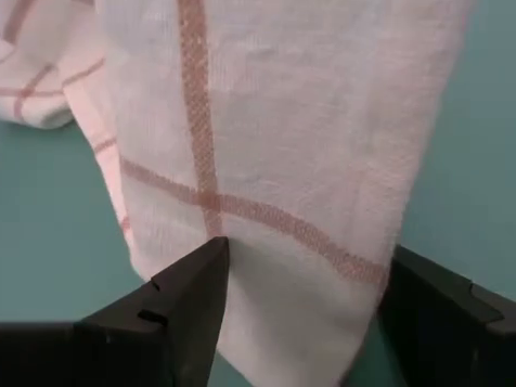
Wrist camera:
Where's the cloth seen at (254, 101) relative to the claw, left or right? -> left
